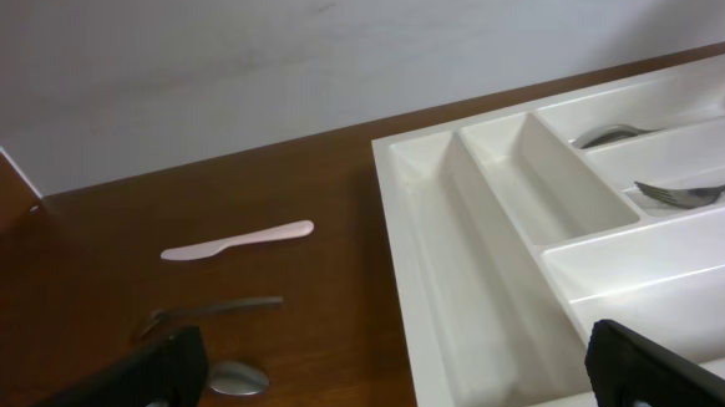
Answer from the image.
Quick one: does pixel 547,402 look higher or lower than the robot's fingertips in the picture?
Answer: lower
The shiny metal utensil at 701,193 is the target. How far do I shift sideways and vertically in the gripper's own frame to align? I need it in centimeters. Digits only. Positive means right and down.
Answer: 25.7, 7.2
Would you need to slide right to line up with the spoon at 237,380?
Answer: no
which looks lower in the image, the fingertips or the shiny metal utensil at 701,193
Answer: the fingertips
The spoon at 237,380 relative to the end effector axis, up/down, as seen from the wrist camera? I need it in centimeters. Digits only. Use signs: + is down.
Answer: 16.3
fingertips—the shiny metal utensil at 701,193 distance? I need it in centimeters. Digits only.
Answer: 35.8
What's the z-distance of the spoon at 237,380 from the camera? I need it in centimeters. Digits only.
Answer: 28.0
